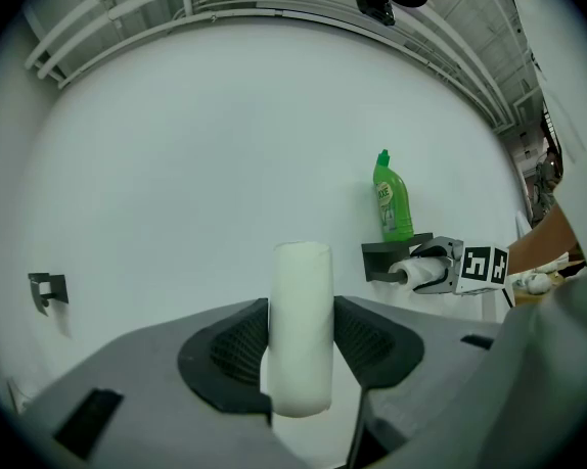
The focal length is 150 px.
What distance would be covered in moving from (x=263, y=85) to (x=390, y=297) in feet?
2.514

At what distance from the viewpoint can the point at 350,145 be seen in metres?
0.395

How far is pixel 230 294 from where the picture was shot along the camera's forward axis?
312 millimetres

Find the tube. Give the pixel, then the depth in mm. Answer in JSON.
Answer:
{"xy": [302, 326], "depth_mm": 80}

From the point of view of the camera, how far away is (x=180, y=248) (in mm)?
303

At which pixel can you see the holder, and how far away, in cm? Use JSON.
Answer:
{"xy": [387, 261], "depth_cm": 37.5}

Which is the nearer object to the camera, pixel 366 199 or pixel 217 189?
pixel 217 189

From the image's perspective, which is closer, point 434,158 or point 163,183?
point 163,183

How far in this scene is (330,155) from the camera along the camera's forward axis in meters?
0.381

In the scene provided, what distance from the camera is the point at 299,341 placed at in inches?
3.09

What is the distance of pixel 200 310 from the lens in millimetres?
299

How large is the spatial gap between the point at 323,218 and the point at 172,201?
14.35 inches

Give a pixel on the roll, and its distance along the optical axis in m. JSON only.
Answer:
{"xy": [417, 271], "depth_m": 0.263}

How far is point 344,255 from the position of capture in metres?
0.360

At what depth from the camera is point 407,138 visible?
44.7 cm

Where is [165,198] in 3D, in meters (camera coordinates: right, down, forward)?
(-0.309, -0.081, 0.304)

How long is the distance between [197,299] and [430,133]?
1071 millimetres

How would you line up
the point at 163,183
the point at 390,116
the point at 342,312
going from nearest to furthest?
the point at 342,312
the point at 163,183
the point at 390,116

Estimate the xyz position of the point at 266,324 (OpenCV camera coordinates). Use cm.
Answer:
(-1.7, 5.7, 9.0)

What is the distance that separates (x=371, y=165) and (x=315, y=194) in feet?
0.702
